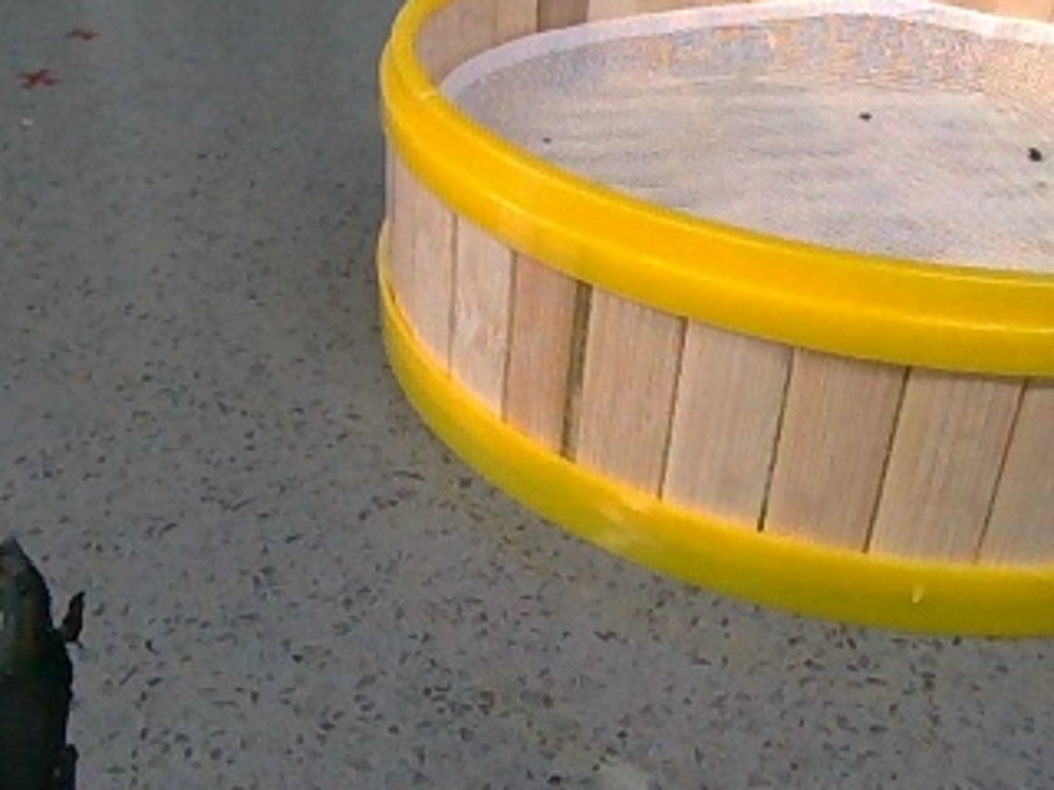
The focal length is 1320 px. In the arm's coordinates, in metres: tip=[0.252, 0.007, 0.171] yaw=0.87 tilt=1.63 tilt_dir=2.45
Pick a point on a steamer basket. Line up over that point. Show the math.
Steamer basket: at (828, 432)
Where the gripper would land: below the image
Offset right in the image ≈ 0.045 m
Offset up in the image ≈ 0.098 m
Image right, in the arm's axes = (cos(yaw), sin(yaw)) = (cos(0.87), sin(0.87)) = (0.645, 0.764)
Image up, in the arm's axes = (-sin(yaw), cos(yaw)) = (-0.764, 0.645)
Move = offset right × image right + offset up × image up = 0.045 × (0.645, 0.764) + 0.098 × (-0.764, 0.645) = (-0.046, 0.098) m
Target = tip + move = (0.252, 0.007) + (-0.046, 0.098) = (0.206, 0.105) m
Length of the move = √((-0.046)² + 0.098²) = 0.108 m
Lined up before moving (within 0.02 m)? 0.108 ≥ 0.02, so no
